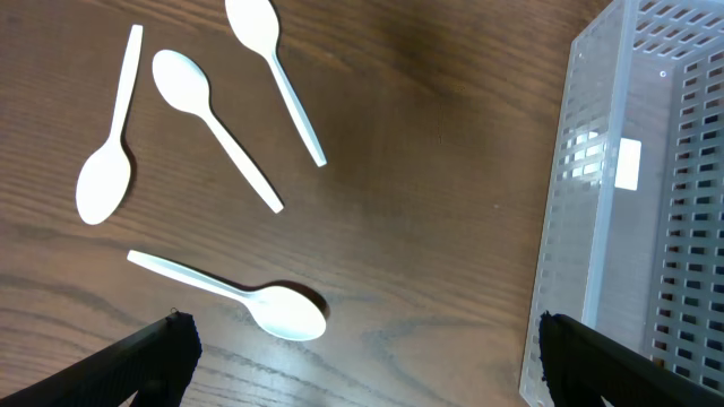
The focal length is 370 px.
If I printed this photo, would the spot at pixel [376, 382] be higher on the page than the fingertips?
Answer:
no
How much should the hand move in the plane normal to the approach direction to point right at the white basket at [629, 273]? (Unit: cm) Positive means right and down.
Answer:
[23.0, 12.1]
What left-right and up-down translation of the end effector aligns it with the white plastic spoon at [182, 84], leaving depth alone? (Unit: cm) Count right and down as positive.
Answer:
[-14.9, -2.9]
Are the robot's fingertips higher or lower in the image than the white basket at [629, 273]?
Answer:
lower
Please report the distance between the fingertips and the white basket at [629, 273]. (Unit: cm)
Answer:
32.0
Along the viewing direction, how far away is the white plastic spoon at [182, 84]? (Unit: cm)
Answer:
29.9
